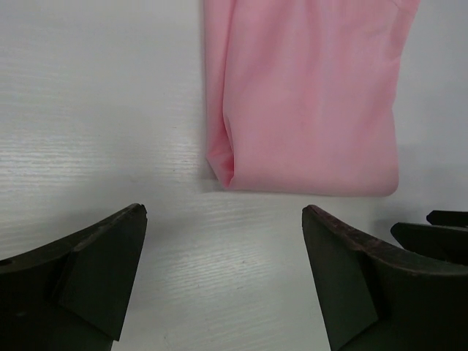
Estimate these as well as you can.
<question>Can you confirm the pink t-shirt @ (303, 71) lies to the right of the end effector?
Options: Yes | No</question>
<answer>Yes</answer>
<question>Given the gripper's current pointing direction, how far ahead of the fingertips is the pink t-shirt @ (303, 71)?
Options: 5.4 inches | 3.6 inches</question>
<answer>5.4 inches</answer>
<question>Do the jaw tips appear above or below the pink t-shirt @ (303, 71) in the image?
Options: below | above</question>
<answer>below</answer>
